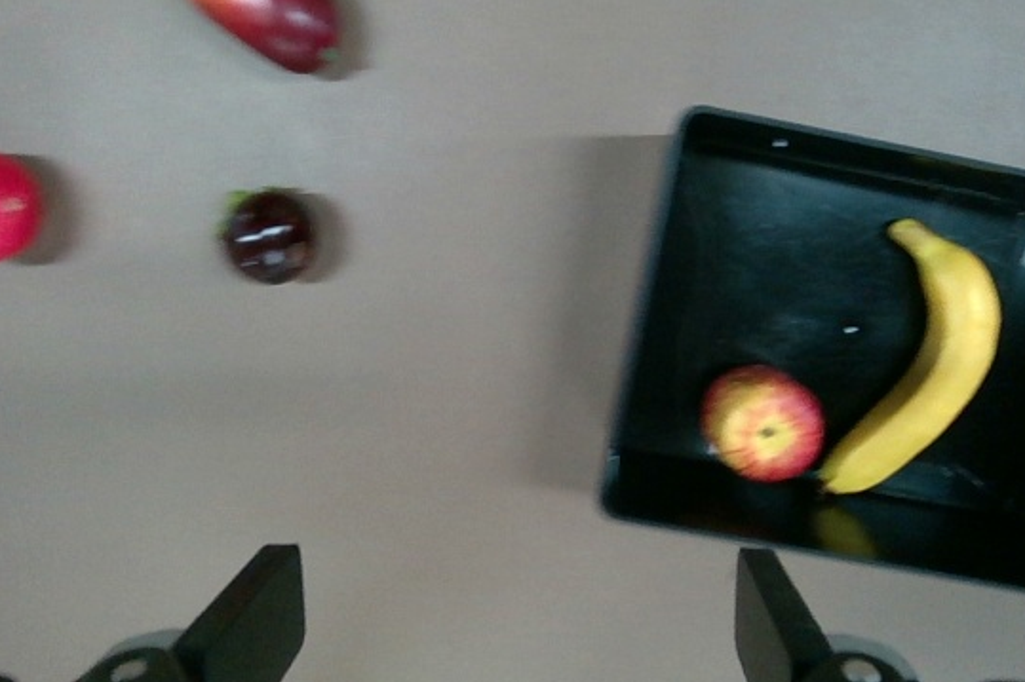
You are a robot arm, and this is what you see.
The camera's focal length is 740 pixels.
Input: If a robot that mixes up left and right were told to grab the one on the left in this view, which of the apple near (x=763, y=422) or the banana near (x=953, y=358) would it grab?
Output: the banana
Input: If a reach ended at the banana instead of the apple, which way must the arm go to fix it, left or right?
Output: left
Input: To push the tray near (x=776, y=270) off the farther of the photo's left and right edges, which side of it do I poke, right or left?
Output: right
